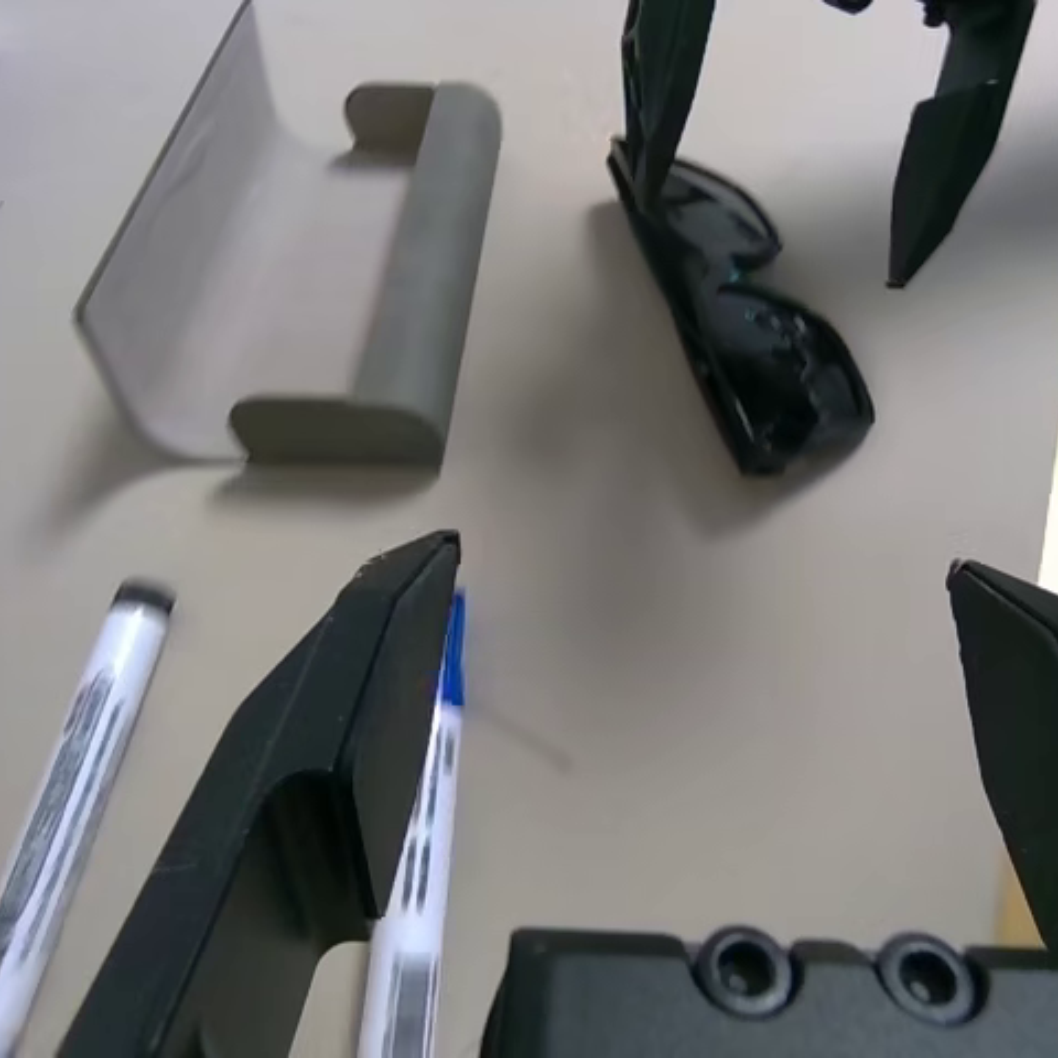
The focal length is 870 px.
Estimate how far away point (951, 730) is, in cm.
21.0
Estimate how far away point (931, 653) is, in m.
0.22
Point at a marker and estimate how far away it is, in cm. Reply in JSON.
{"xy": [14, 946], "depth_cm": 17.2}
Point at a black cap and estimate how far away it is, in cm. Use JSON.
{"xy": [146, 594], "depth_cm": 21.6}
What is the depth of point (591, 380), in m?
0.27
